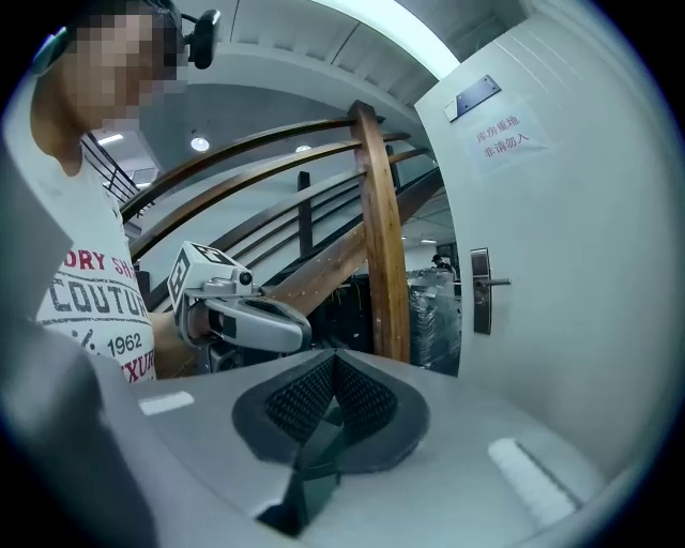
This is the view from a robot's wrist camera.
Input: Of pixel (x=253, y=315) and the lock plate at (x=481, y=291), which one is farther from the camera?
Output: lock plate at (x=481, y=291)
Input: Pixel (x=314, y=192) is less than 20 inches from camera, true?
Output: no
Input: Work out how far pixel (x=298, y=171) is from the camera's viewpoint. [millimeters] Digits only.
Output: 2313
